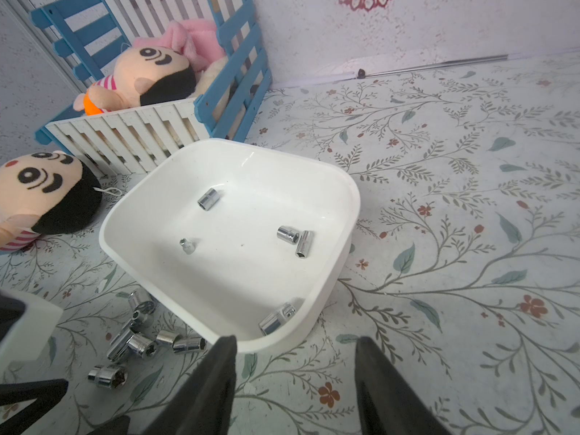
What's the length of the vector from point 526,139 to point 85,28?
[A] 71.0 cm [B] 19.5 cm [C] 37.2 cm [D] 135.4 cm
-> [A] 71.0 cm
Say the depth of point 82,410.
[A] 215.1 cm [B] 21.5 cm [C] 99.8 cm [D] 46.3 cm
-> [B] 21.5 cm
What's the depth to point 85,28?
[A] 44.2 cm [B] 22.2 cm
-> [A] 44.2 cm
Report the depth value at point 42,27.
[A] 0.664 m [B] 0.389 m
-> [B] 0.389 m
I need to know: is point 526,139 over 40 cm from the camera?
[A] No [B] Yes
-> [A] No
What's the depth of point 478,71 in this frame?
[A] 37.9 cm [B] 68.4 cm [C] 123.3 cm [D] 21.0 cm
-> [A] 37.9 cm
